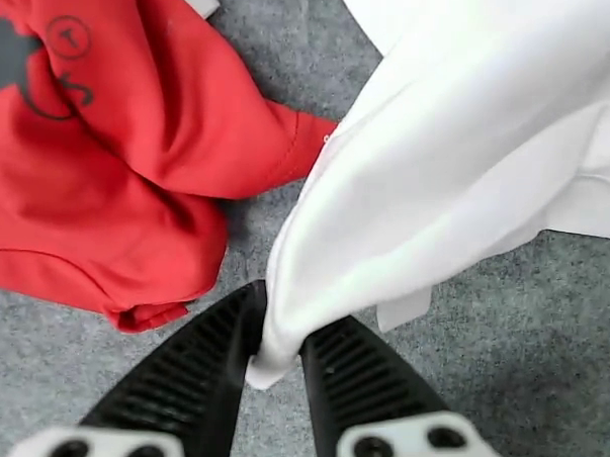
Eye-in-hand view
(1) Say which is nearer to the lens: the surface at (244, 82) or the surface at (228, 397). Reply in plain English.
Solution: Between the surface at (244, 82) and the surface at (228, 397), the one more in the foreground is the surface at (228, 397).
(2) Which of the surface at (234, 82) or the surface at (226, 406) is the shorter distance from the camera? Reply in plain English.
Solution: Of the two, the surface at (234, 82) and the surface at (226, 406), the one nearest the camera is the surface at (226, 406).
(3) Let me know the depth of the surface at (19, 22). Reply in plain English.
Solution: Looking through the camera, the surface at (19, 22) is about 13.2 cm away.
